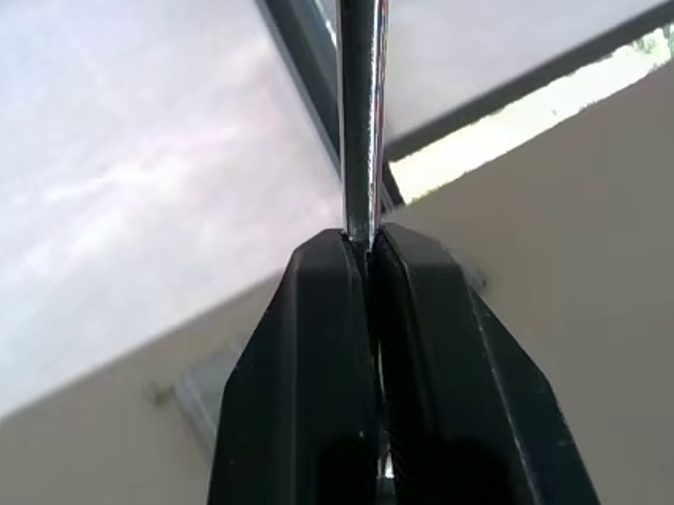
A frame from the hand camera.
what is distance between the surface at 141,27 and the surface at 545,160
A: 426 millimetres B: 201 millimetres
=> A
I need to know: is the surface at 466,347 over 110 millimetres from the camera?
A: Yes B: No
=> B
what is distance of the surface at 108,128 to the camera
A: 1019 millimetres B: 649 millimetres
=> B
What depth would a depth sensor at the camera report for the surface at 303,119?
A: 354 millimetres B: 718 millimetres C: 1023 millimetres D: 504 millimetres
=> B
Less than 1000 millimetres from the camera: is that where the surface at 141,27 is?
A: Yes B: No
=> A
